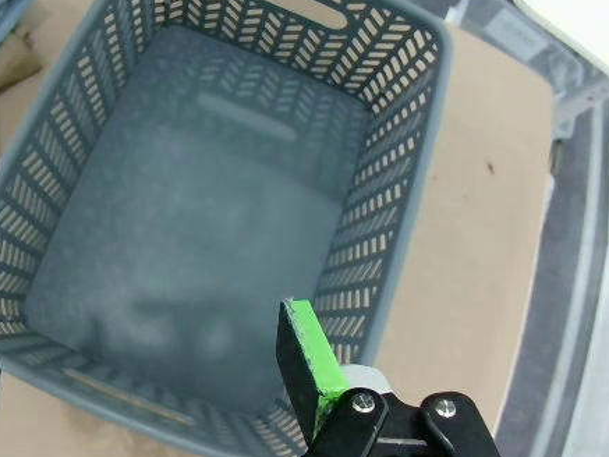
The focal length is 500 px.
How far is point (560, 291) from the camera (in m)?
1.394
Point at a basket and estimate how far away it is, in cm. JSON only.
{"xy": [261, 88], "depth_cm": 42.8}
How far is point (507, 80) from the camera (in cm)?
47.1
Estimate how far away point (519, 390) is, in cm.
130.5
